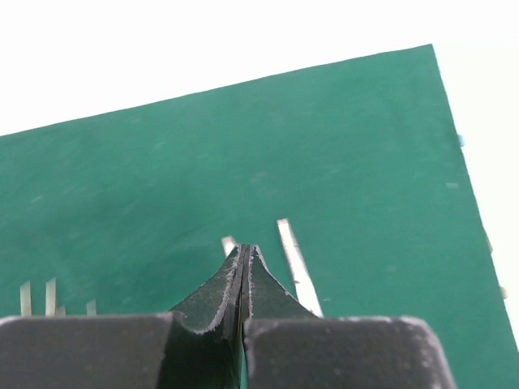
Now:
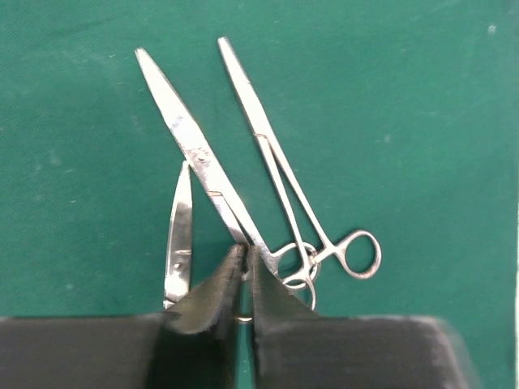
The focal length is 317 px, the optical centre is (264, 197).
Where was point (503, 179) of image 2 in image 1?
[485, 284]
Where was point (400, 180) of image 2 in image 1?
[405, 295]
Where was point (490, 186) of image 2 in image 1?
[476, 291]
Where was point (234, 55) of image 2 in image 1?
[286, 230]
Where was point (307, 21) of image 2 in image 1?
[329, 201]
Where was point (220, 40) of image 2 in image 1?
[277, 221]
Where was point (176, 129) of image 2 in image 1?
hidden
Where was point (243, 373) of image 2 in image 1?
on the gripper
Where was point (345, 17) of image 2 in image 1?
[353, 195]
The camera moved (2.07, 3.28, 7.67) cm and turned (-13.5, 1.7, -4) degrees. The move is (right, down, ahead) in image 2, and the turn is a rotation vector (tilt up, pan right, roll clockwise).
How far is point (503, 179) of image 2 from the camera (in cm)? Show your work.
In image 1: (485, 284)
Lens distortion: small
Corrected for the turn = (485, 284) rotated by (13.5, -1.7, 4) degrees = (459, 220)
Shift in x = 459 - 503 = -44 px
Pixels from centre = 459 - 264 = 195 px
Depth = (focal length * move right - pixels from centre * move ahead) / shift = (317 * 2.07 - 195 * 7.67) / (-44) = (656.19 - 1495.65) / (-44) = -839.46 / (-44) = 19.1 cm
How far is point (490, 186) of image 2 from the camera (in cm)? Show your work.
In image 1: (476, 291)
Lens distortion: small
Corrected for the turn = (476, 291) rotated by (13.5, -1.7, 4) degrees = (450, 226)
Shift in x = 450 - 490 = -40 px
Pixels from centre = 450 - 264 = 186 px
Depth = (focal length * move right - pixels from centre * move ahead) / shift = (317 * 2.07 - 186 * 7.67) / (-40) = (656.19 - 1426.62) / (-40) = -770.43 / (-40) = 19.3 cm
